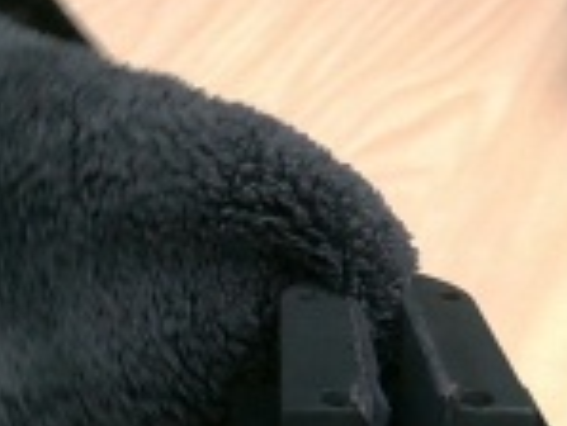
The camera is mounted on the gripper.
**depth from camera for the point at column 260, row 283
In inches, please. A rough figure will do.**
4 in

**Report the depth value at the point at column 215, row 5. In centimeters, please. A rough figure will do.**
36 cm

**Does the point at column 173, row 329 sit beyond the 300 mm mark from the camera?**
No

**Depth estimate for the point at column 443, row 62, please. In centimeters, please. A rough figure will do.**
35 cm

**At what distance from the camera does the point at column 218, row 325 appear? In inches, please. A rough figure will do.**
4 in

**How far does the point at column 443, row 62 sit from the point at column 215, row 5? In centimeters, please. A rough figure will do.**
10 cm

